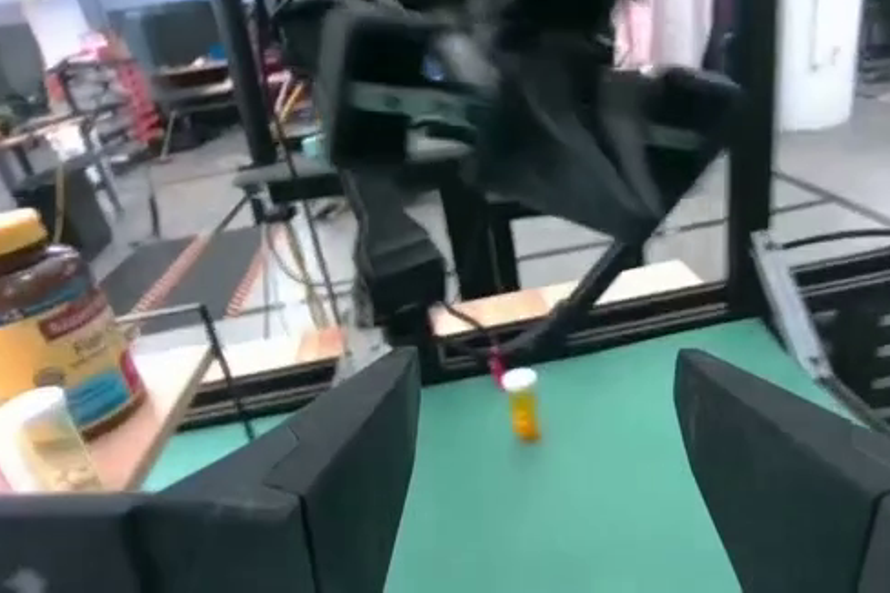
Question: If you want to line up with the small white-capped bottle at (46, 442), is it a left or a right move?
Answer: left

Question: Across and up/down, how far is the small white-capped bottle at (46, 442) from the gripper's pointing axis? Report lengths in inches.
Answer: left 9 inches, down 5 inches

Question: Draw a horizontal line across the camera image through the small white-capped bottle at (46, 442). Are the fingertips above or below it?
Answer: above

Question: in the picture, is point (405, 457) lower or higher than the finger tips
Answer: lower

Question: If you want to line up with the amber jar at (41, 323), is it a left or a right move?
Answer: left

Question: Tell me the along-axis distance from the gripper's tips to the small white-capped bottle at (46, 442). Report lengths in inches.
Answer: approximately 6 inches

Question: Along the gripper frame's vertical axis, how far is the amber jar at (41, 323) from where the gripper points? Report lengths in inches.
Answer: down 3 inches

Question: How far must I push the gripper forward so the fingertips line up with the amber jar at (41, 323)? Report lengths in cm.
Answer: approximately 20 centimetres

